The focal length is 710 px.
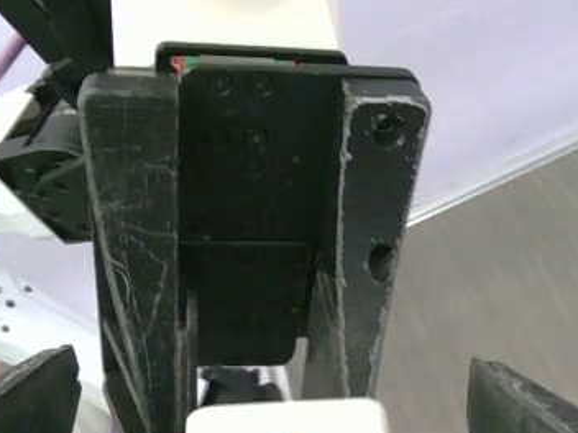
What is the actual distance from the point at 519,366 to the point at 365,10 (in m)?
0.370

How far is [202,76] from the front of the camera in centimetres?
17.1

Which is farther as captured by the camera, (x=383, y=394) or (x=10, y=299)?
(x=383, y=394)

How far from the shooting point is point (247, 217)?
195 mm

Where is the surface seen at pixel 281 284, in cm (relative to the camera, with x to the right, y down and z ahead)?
(-0.2, 2.0, 20.9)

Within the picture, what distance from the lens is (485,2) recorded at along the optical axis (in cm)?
73.3

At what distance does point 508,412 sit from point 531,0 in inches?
27.54

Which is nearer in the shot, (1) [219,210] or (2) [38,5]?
(1) [219,210]

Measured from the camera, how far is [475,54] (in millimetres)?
767

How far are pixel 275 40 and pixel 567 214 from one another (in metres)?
0.600

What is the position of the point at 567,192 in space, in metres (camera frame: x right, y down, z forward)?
(0.282, -0.023, 0.727)

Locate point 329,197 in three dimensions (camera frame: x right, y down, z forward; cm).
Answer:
(1.0, -0.4, 18.3)

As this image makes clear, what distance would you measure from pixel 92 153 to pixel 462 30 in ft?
2.130

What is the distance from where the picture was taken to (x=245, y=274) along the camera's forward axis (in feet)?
0.673

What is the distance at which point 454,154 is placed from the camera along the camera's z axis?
2.767ft

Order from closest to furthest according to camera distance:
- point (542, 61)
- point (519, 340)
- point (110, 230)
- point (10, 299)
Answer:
point (110, 230) → point (10, 299) → point (519, 340) → point (542, 61)

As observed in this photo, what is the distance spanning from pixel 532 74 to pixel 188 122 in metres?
0.694

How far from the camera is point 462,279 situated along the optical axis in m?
0.707

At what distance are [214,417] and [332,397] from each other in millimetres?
69

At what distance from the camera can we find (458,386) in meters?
0.626

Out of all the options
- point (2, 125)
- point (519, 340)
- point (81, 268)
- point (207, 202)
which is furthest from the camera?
point (81, 268)

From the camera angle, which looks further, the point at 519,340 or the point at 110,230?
the point at 519,340

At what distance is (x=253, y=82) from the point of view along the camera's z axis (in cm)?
17.4
